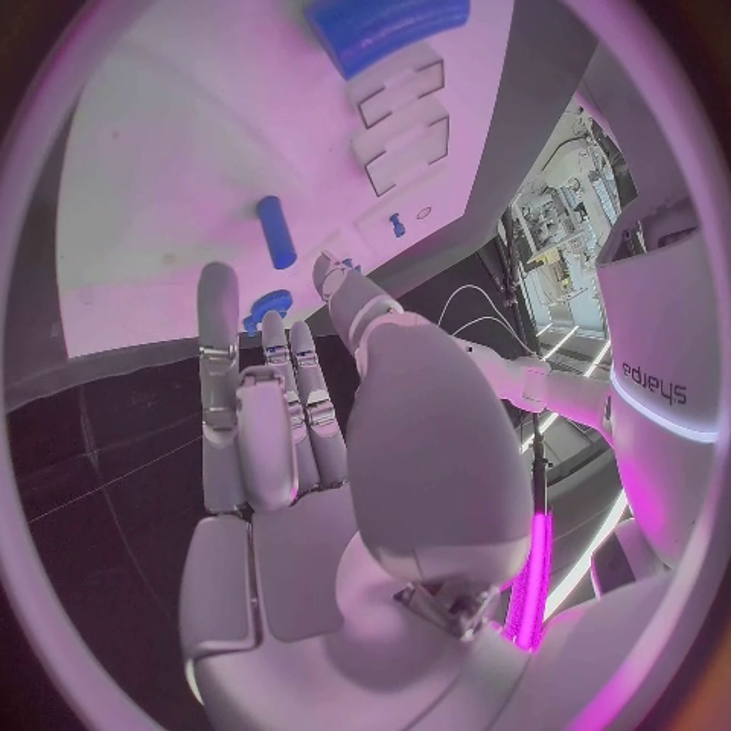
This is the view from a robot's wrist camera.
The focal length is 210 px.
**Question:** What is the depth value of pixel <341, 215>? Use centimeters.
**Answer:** 17.9 cm

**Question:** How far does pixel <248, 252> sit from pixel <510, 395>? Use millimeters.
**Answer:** 539 mm

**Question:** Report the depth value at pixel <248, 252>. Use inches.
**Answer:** 6.2 in

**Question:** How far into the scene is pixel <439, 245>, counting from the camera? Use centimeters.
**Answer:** 40.2 cm

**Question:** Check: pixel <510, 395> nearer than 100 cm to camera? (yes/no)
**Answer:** Yes

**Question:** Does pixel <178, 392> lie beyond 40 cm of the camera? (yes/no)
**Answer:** Yes

